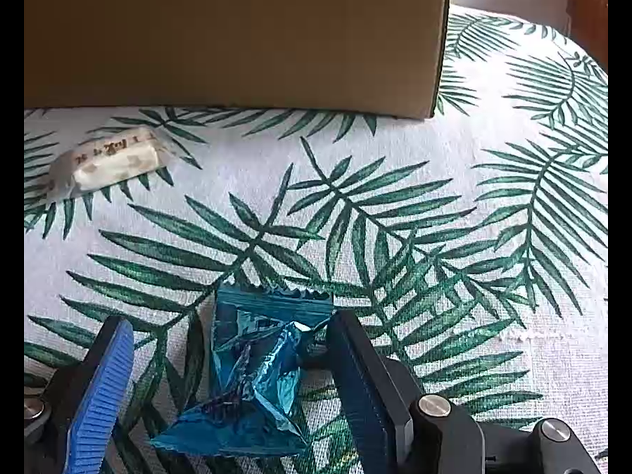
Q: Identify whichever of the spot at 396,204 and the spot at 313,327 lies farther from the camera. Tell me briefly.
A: The spot at 396,204 is further away.
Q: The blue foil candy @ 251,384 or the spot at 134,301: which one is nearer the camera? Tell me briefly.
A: The blue foil candy @ 251,384 is closer.
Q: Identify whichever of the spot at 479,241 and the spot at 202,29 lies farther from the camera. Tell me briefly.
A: The spot at 202,29 is the farther one.
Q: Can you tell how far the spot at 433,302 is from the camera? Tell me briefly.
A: It's about 14.0 centimeters away.
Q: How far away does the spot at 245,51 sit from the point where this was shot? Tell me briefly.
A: Estimated at 19.7 centimeters.
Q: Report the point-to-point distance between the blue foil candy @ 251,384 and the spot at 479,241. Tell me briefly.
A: About 10.6 centimeters.
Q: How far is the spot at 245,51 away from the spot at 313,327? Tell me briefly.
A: It's about 14.3 centimeters.
